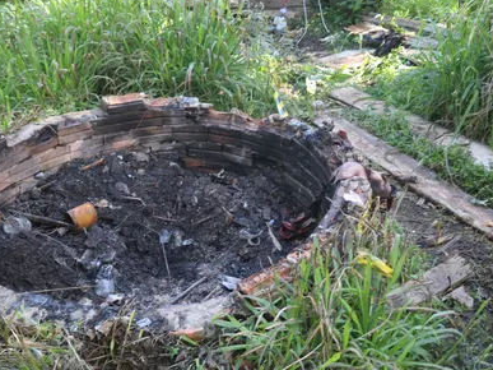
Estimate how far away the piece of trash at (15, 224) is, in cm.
295.9
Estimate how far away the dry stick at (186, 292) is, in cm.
252.9
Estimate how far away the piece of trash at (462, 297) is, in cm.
270.1
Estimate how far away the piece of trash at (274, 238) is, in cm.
289.5
